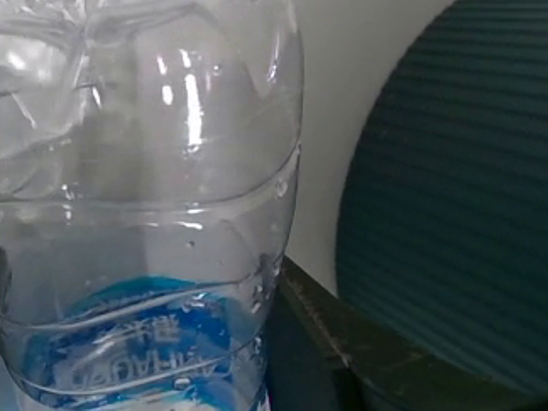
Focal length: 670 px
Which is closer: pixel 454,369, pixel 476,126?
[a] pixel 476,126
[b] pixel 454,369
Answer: [b]
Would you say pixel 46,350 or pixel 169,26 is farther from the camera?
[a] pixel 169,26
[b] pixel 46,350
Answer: [a]
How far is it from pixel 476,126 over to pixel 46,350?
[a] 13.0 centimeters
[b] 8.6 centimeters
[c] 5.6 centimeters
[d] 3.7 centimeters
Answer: [a]
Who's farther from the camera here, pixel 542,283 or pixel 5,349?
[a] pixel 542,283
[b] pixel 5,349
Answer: [a]
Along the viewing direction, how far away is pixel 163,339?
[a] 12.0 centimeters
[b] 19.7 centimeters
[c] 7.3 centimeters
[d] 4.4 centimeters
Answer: [a]
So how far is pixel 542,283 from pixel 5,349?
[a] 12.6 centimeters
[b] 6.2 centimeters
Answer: [a]
